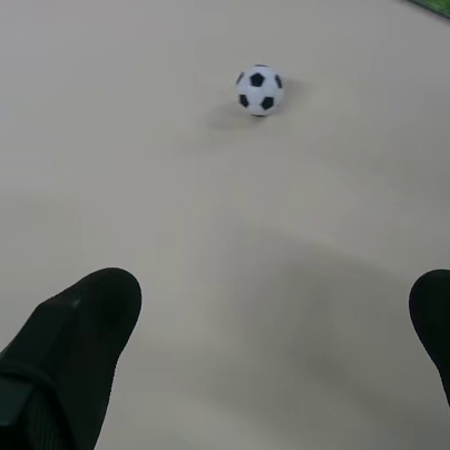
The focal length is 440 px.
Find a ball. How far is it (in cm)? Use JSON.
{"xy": [258, 90], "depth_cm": 20.8}
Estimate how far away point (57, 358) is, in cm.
6.5
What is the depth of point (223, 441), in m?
0.12
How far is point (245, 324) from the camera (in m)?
0.14
